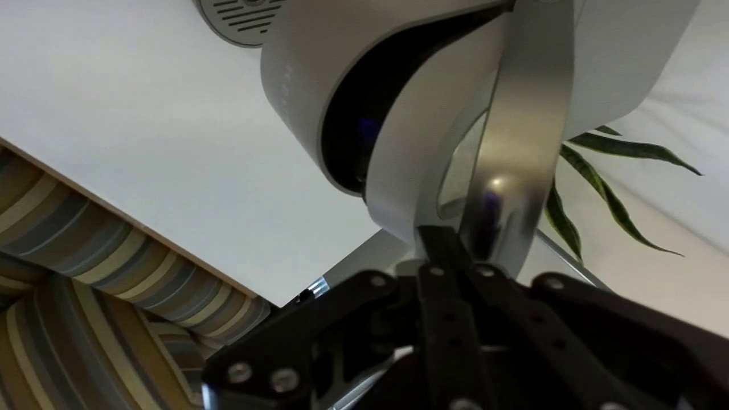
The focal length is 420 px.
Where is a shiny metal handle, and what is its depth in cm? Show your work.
Pixel: (522, 137)
Edge pixels: (485, 124), (561, 142)
Apparent size = √((561 - 485)² + (142 - 124)²) = 78 px
True size ≈ 2.6 cm
Depth = focal length × true size / apparent size = 420 × 2.6 / 78 = 14.0 cm
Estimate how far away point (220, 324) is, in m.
0.802
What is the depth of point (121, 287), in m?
0.637
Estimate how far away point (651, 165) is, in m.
0.925
